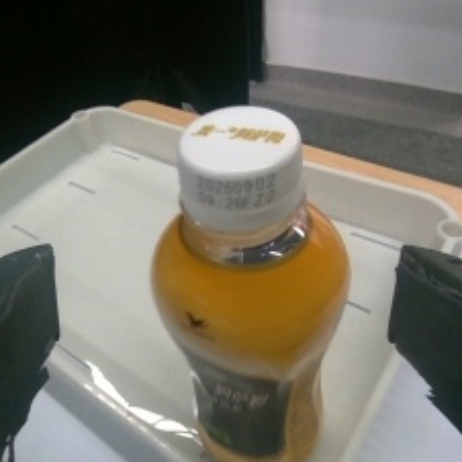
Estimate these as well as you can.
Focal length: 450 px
<question>For the bottle and the tray, whose distance to the camera is larger?</question>
<answer>tray</answer>
<question>For a 90 millimetres opening, is the bottle narrow enough? Yes or no?</question>
<answer>yes</answer>
<question>I want to know how far the bottle seen at [250, 258] is from the tray seen at [78, 195]. Measure in millimetres. Roughly is fine. Number only.</question>
<answer>289</answer>
